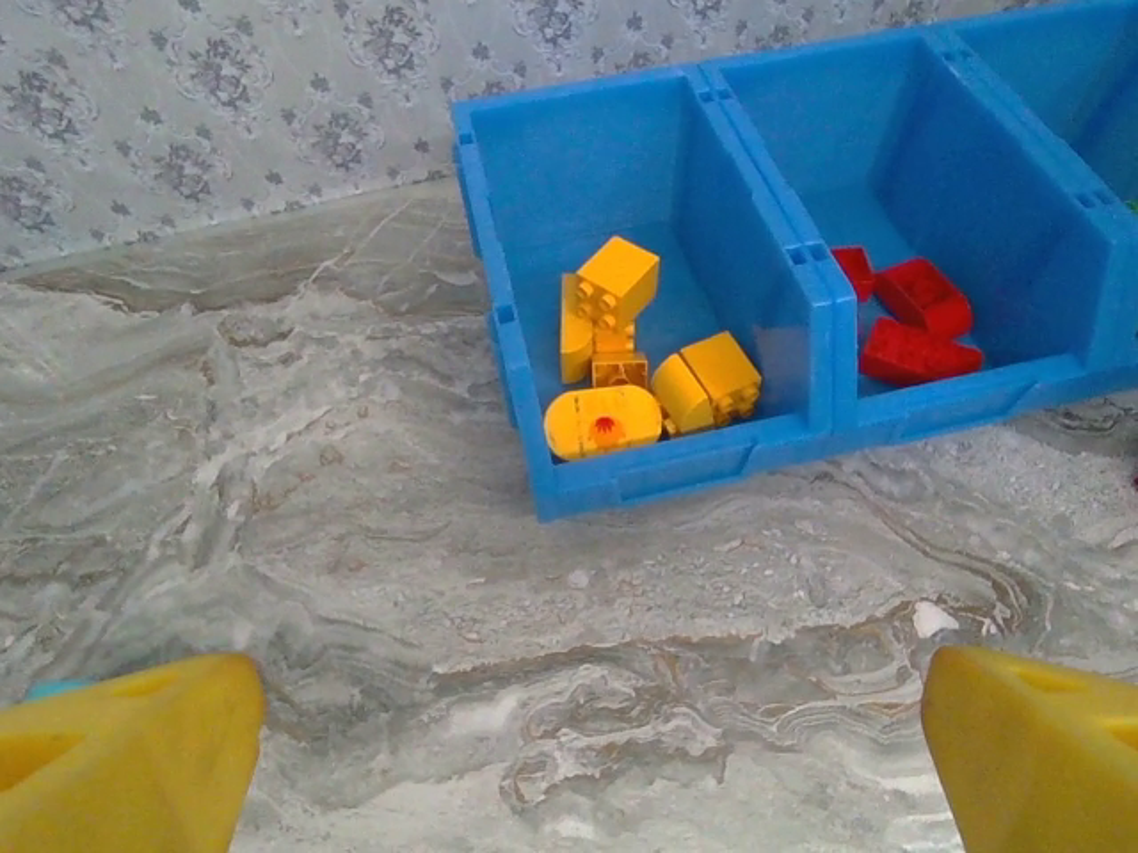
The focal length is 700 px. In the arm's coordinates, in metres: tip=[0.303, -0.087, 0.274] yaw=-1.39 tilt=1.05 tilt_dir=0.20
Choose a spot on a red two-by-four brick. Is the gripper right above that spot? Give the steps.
Red two-by-four brick: pixel (914, 288)
Spot straight below the gripper: (608, 842)
Offset right in the picture ≈ 0.202 m
Offset up in the picture ≈ 0.301 m
Picture right, in the arm's axes = (cos(yaw), sin(yaw)) = (cos(-1.39), sin(-1.39)) = (0.180, -0.984)
Picture up, in the arm's axes = (-sin(yaw), cos(yaw)) = (0.984, 0.180)
Move = offset right × picture right + offset up × picture up = 0.202 × (0.180, -0.984) + 0.301 × (0.984, 0.180) = (0.333, -0.145) m
Target = tip + move = (0.303, -0.087) + (0.333, -0.145) = (0.636, -0.232) m
Distance to move = √(0.333² + (-0.145)²) = 0.363 m
Lined up (within 0.02 m)? 0.363 ≥ 0.02, so no
